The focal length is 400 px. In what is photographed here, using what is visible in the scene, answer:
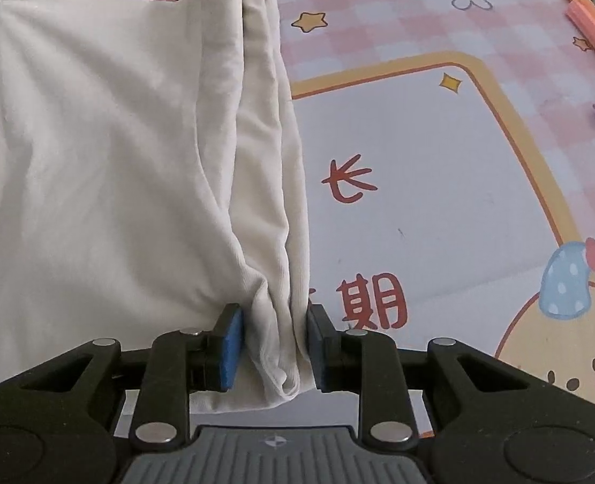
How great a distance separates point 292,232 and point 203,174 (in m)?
0.05

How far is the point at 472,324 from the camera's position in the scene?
0.16 meters

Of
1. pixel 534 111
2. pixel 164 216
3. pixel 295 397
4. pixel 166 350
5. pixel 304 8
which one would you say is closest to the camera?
pixel 166 350

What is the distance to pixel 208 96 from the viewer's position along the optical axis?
185 mm

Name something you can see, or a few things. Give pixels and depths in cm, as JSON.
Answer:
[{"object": "pink mat", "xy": [420, 25], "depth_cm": 23.7}, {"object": "white cloth", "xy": [115, 143], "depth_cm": 18.4}]

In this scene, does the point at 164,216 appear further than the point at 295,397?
Yes

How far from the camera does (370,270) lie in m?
0.18

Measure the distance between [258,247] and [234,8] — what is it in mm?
152

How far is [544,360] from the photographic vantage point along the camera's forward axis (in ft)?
0.48

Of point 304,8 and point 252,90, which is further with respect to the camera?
point 304,8

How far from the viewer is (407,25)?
9.39 inches

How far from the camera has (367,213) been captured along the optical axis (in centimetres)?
19.0

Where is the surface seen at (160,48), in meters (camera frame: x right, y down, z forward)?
(-0.080, -0.114, 0.206)

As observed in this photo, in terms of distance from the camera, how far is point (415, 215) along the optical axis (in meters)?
0.18

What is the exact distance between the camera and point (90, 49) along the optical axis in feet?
0.65

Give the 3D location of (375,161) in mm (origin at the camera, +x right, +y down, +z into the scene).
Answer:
(40, -41, 200)

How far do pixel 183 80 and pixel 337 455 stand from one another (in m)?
0.19

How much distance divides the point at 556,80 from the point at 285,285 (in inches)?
8.45
